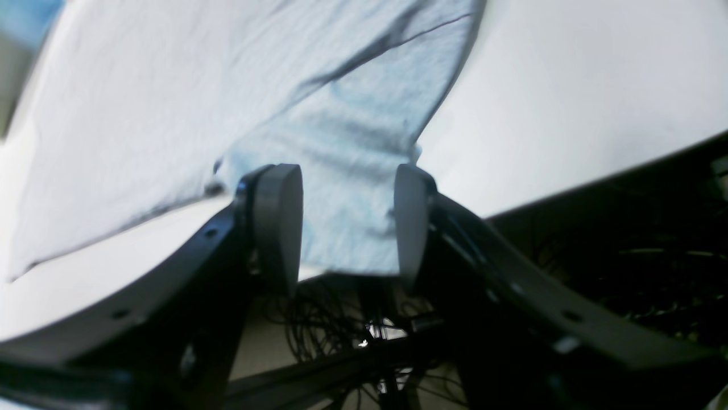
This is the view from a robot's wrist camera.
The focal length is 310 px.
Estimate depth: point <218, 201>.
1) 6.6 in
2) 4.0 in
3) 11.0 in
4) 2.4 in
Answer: 3
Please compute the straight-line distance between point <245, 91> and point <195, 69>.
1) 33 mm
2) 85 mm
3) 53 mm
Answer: 2
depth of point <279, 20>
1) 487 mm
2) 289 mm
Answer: 2
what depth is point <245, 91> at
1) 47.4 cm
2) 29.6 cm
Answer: 2
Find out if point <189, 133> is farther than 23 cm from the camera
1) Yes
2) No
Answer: 1
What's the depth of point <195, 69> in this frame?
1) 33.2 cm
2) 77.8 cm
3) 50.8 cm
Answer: 1
